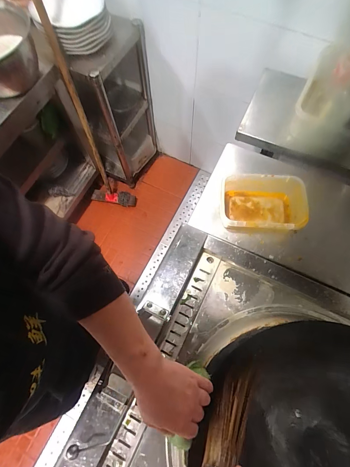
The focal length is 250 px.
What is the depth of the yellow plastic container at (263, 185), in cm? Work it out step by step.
Opposite edges: (220, 201), (308, 204)
Actual span ≈ 23.0 cm
Span in the image = √((308 − 220)² + (204 − 201)²) = 88 px
Distance from the camera = focal length × actual span ÷ span in the image = 250 × 23.0 ÷ 88 = 65.3 cm
